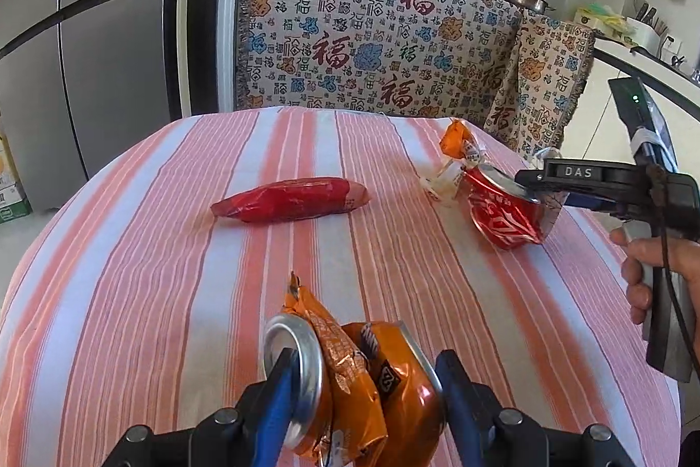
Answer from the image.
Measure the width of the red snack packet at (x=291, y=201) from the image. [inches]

1.3 in

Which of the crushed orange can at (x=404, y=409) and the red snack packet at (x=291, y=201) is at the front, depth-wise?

The crushed orange can

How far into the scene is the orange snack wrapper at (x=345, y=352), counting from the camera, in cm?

10.7 cm

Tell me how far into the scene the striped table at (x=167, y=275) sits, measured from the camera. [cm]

19.8 cm

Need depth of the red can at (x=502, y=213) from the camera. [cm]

24.1 cm

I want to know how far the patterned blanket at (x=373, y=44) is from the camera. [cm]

82.7 cm

